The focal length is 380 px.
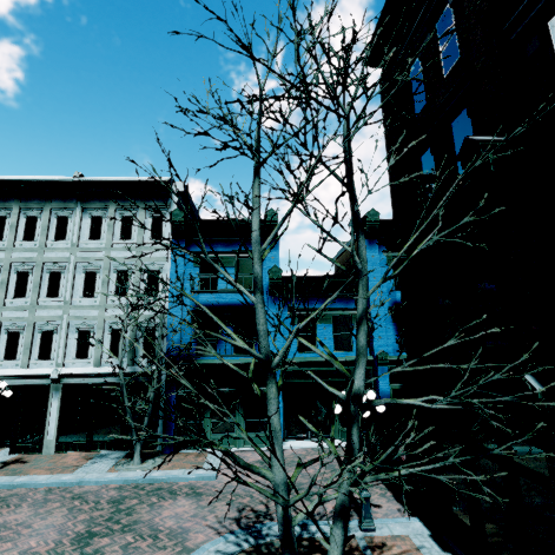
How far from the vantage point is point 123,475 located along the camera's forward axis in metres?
15.3

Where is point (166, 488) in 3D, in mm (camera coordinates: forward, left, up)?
(14304, 3937, -7365)

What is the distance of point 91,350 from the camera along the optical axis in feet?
62.9

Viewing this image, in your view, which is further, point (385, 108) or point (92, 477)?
point (92, 477)

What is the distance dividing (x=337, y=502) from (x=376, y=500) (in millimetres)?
8665

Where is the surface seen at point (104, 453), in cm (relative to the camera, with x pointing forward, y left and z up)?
(1829, 795, -790)

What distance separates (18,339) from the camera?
1909 centimetres

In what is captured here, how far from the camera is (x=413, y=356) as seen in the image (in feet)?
36.7

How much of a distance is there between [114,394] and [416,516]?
12.9 m

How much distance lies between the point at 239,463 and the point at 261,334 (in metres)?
1.73

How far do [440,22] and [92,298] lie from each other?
18.8 metres

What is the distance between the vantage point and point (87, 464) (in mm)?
16636

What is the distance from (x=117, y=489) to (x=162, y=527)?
3779mm

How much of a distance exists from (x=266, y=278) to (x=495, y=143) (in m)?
14.0

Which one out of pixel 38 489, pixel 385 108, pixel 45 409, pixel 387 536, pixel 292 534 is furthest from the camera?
pixel 45 409

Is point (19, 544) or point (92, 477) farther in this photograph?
point (92, 477)

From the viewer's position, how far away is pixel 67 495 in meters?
13.9

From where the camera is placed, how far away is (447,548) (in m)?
10.1

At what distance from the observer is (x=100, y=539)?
428 inches

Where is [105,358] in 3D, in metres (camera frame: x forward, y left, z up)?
(19.18, 8.50, -3.87)

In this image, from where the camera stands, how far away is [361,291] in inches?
240

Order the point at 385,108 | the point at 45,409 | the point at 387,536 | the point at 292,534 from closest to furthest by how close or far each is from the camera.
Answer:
the point at 292,534, the point at 387,536, the point at 385,108, the point at 45,409

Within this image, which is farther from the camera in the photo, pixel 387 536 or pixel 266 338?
pixel 387 536
